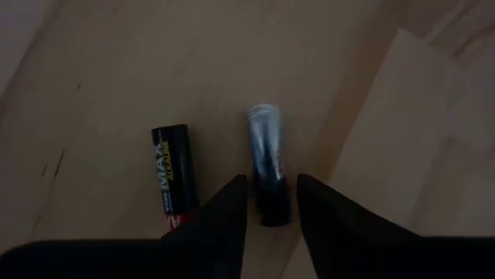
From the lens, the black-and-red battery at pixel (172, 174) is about ten centimetres away.
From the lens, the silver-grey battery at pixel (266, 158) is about ten centimetres away.
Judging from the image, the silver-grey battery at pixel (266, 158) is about five centimetres long.
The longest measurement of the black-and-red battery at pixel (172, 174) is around three centimetres.
